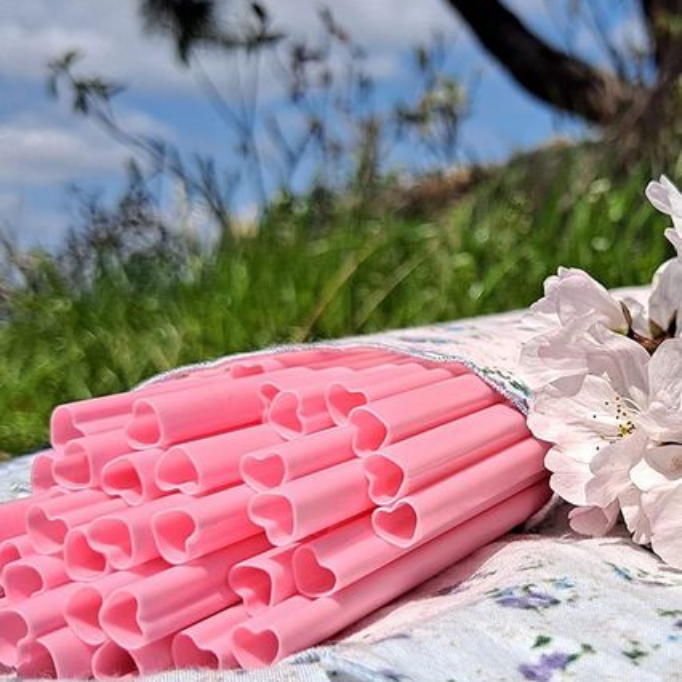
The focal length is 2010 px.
Prompt: What's the distance from my viewpoint to the bundle of pink straws? Report lengths in centimeters.
Response: 36

Prompt: How far off is the bundle of pink straws at (240,511) from point (191,421)? Report lengths in centimeters.
Response: 3

Prompt: What's the camera's distance to the pink straw at (373,588)? Report lengths in centimeters.
Response: 36

Prompt: Tell me how far into the scene point (191,421) sits, measured from the camera. Report lengths in centimeters.
Response: 38

